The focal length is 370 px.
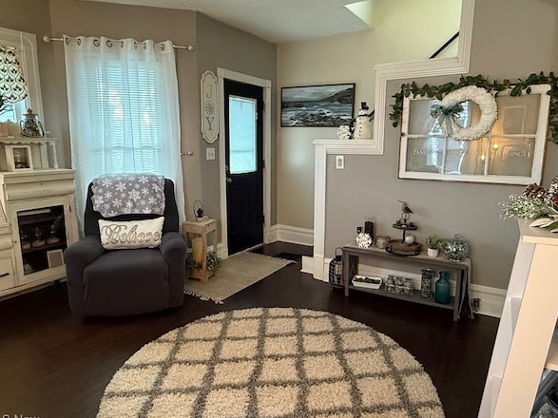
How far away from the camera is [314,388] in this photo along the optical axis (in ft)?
6.59

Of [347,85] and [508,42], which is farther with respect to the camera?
[347,85]

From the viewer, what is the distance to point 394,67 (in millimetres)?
3048

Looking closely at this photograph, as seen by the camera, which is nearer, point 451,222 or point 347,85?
point 451,222

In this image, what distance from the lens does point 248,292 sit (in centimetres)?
336

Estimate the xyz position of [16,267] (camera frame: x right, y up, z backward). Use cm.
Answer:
(-216, -48, -307)

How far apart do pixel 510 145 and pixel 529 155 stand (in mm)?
139

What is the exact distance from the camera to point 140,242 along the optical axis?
311 cm

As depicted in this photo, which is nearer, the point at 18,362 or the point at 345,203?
the point at 18,362

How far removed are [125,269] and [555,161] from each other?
3230 millimetres

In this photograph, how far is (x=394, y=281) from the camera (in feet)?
10.5

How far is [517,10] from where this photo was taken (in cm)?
259

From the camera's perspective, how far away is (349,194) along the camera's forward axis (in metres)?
3.46

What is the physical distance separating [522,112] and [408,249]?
4.34 feet

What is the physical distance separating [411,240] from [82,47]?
136 inches

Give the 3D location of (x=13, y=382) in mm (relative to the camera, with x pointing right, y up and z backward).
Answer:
(-1494, -978, -2103)

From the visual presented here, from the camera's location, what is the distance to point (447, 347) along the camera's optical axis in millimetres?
2469

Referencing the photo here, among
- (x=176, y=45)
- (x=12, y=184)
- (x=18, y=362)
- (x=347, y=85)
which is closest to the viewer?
(x=18, y=362)

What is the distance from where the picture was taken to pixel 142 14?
3554 mm

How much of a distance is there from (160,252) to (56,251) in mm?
1112

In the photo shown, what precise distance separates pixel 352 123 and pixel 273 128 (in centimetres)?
110

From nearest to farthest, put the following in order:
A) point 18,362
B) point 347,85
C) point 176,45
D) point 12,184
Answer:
point 18,362 < point 12,184 < point 176,45 < point 347,85

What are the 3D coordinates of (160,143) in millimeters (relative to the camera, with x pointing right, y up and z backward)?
(-1207, 663, -3741)
